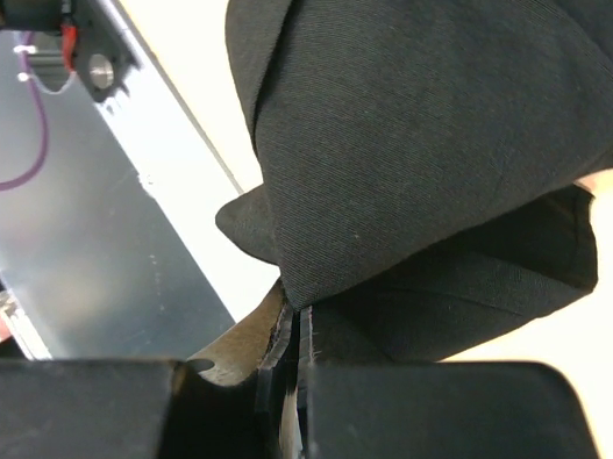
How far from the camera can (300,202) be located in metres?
0.127

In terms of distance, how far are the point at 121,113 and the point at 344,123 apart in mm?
353

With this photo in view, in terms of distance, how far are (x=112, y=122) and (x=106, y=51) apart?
0.067 metres

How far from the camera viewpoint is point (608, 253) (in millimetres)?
239

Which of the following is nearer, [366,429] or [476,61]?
[366,429]

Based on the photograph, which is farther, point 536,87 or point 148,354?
point 148,354

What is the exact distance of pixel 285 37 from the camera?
0.141 metres

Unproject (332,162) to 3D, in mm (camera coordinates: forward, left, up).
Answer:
(132, -7, 19)

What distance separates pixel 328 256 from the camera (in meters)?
0.123

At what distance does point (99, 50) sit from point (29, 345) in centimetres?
53.3

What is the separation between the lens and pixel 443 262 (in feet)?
0.582

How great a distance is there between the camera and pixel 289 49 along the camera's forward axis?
0.141m

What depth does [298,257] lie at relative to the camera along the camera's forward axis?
12.1cm

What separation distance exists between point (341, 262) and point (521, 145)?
7.5 centimetres

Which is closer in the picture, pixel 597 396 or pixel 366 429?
pixel 366 429

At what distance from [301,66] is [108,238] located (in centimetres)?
43.1

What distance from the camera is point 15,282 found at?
0.691 m

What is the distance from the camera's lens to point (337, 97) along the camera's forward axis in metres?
0.137

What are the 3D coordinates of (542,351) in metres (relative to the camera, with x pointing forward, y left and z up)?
(0.276, -0.144, -0.074)

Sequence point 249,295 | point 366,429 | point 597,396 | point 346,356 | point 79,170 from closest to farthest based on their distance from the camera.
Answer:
point 366,429 < point 346,356 < point 597,396 < point 249,295 < point 79,170

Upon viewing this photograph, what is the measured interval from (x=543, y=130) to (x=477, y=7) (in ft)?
0.155

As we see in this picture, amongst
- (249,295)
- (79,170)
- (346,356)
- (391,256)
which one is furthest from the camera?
(79,170)

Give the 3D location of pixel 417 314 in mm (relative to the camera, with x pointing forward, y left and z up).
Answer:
(165, -40, -31)
